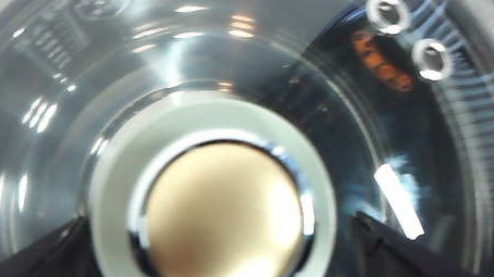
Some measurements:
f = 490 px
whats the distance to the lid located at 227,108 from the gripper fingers Roughly 3.5 centimeters.
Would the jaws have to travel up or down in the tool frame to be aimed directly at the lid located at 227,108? Up.
